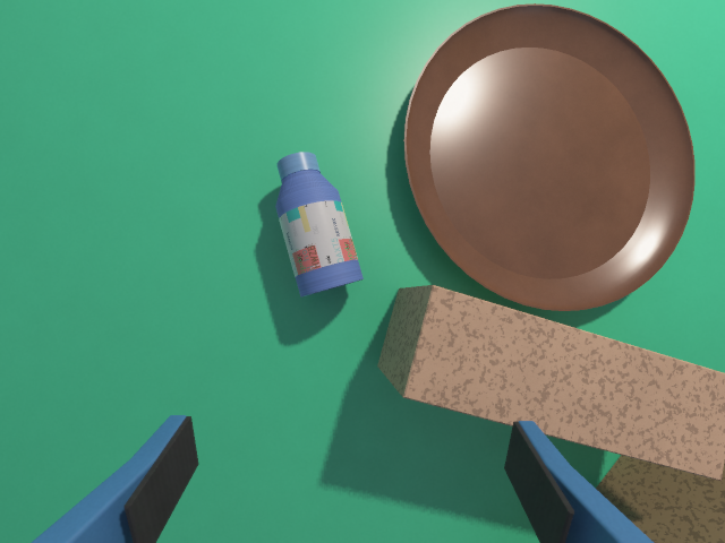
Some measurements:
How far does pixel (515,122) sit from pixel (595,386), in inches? 8.8
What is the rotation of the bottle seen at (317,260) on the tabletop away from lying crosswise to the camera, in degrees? 74
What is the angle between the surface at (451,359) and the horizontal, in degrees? 0
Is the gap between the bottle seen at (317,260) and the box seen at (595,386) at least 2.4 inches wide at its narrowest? no
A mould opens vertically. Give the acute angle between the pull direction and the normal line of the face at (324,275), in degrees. 9
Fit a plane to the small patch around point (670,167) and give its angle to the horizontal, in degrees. 29
